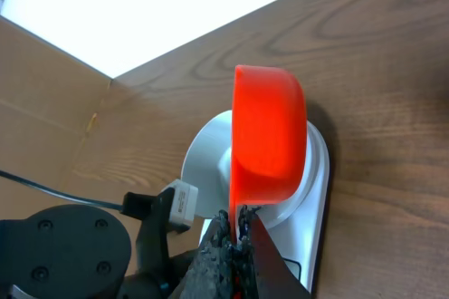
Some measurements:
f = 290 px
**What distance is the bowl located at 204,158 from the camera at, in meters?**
0.353 meters.

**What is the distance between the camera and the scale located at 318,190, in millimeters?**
282 millimeters.

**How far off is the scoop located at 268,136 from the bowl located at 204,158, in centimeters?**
26.7 centimeters.

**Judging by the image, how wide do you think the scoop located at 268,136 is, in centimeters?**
2.5 centimeters.

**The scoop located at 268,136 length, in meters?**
0.047 meters.

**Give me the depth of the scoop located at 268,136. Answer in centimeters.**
9.1 centimeters.

